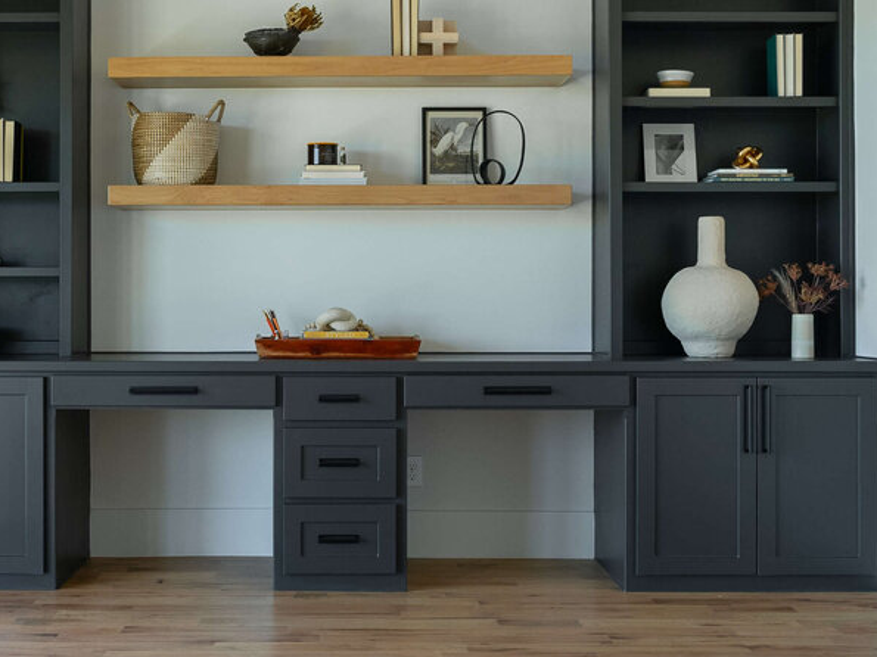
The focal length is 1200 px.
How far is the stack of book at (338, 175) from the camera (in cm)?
455.1
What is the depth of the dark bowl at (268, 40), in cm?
453.5
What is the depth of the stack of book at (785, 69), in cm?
452.7
